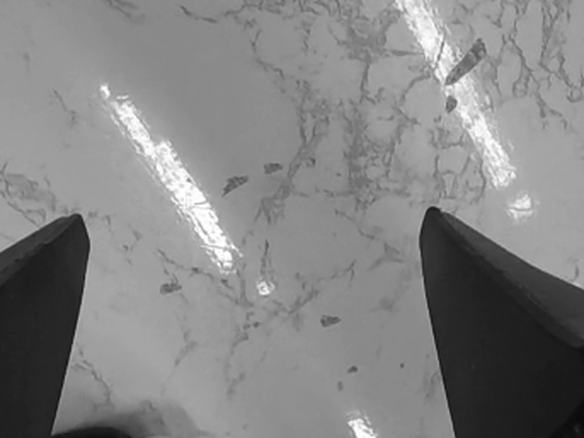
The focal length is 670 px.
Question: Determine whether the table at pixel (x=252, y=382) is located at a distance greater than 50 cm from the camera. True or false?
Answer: False.

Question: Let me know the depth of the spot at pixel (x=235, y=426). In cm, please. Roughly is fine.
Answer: Maybe 37 cm.

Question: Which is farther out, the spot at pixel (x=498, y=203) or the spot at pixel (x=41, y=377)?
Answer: That would be the spot at pixel (x=498, y=203).

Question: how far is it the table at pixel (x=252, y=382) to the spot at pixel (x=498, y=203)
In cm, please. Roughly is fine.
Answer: They're about 16 cm apart.

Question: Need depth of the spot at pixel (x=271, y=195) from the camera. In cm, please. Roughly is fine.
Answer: It's about 33 cm away.

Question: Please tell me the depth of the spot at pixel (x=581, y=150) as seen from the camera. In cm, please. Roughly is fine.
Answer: Roughly 35 cm from the viewpoint.

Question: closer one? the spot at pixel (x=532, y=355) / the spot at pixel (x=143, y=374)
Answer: Looks like the spot at pixel (x=532, y=355).

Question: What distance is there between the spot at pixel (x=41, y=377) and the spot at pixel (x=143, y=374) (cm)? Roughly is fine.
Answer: It comes to 24 cm.

